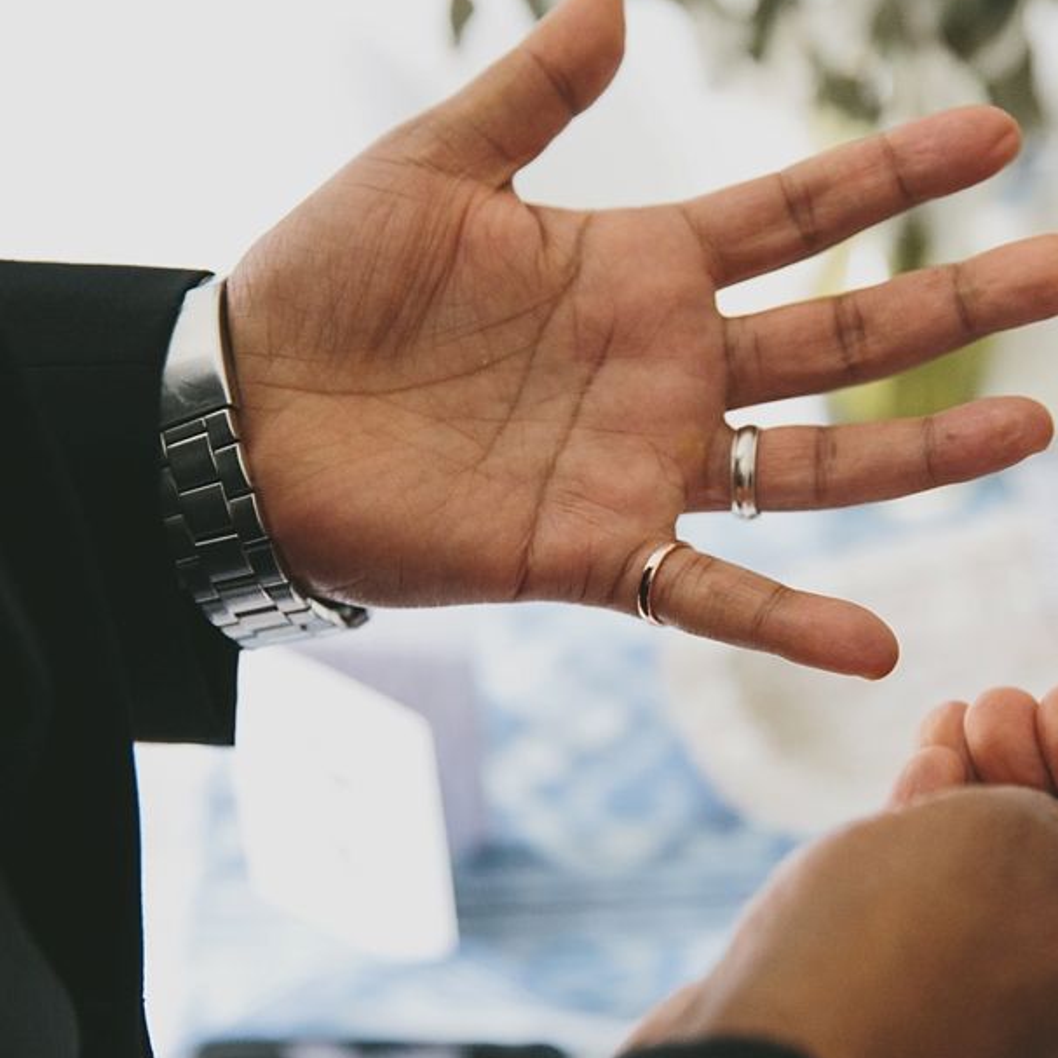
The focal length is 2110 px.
Q1. Please report the distance between the lens and pixel (x=358, y=485).
(A) 451 mm
(B) 153 mm
(C) 263 mm
(D) 774 mm
A1. (A)

Q2. Which has the larger distance to the camera, pixel (x=208, y=565) or pixel (x=637, y=919)?
(A) pixel (x=208, y=565)
(B) pixel (x=637, y=919)
A2. (B)

Q3. Estimate the distance that separates the metal wristwatch seen at (x=225, y=494) and the thin silver ring seen at (x=745, y=471).
(A) 111 mm
(B) 55 mm
A3. (A)

